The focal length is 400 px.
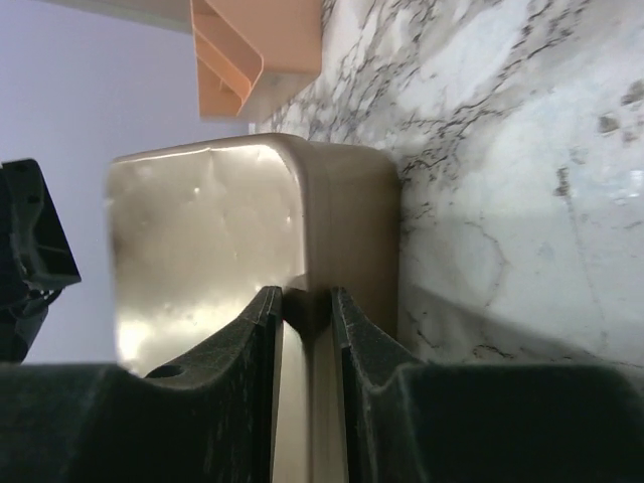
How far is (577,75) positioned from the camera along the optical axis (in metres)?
0.090

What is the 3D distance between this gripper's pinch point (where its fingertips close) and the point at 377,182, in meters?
0.055

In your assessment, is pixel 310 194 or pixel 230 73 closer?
pixel 310 194

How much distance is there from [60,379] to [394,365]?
0.186 ft

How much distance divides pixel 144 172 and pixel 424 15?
0.471ft

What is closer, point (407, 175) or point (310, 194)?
point (310, 194)

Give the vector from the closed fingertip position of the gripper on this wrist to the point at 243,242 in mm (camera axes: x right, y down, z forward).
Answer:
(-25, -20, 0)

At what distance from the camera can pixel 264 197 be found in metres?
0.139

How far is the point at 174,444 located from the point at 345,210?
0.108 metres

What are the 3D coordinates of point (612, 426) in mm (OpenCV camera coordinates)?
(22, 14, 29)

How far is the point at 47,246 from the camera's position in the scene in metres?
0.290

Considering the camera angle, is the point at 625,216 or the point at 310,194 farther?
the point at 310,194

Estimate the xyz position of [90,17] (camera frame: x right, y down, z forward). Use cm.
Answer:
(-42.4, -40.9, 70.2)

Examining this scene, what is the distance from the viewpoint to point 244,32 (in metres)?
0.263

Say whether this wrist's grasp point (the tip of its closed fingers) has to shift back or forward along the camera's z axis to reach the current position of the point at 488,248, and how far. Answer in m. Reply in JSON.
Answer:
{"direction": "back", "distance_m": 0.027}

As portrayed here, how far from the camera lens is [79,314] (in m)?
0.745

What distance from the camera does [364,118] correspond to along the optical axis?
0.212 m

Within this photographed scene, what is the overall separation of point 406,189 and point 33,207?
0.843 feet

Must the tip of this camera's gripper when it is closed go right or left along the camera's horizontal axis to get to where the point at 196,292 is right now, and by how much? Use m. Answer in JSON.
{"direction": "left", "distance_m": 0.052}

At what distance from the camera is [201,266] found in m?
0.171

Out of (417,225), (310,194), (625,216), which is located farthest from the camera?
(417,225)

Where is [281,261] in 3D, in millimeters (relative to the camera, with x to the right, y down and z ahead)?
(-15, 6, 138)

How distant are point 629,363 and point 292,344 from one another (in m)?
0.095

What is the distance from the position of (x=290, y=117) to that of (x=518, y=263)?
32.3 centimetres

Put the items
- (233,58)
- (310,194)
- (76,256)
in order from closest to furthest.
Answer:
(310,194)
(233,58)
(76,256)

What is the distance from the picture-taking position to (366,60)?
0.675ft

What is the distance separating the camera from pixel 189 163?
166 millimetres
